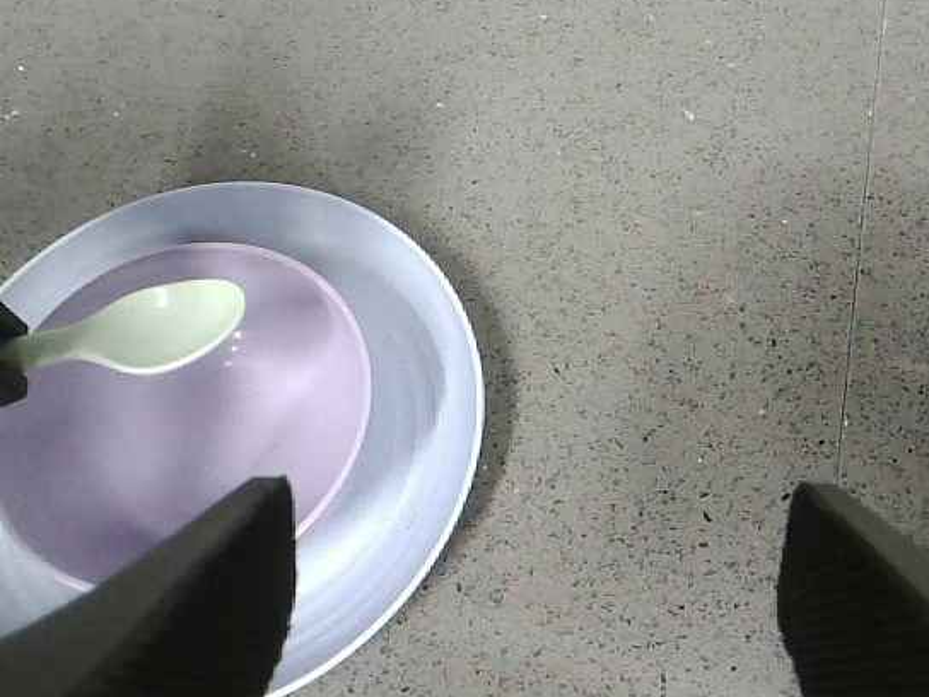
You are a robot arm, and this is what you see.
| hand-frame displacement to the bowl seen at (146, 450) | Left by 15.2 centimetres / down by 8.9 centimetres / forward by 18.7 centimetres |
